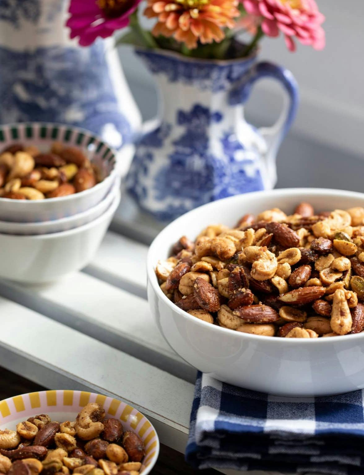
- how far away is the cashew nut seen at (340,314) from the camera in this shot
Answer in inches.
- 21.3 in
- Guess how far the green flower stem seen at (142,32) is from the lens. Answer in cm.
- 68.2 cm
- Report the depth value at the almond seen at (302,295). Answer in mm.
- 552 mm
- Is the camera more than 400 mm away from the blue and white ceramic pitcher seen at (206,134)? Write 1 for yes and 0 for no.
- 1
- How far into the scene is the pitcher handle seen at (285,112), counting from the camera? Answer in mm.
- 716 mm
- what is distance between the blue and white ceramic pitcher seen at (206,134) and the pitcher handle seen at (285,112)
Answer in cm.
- 5.9 cm
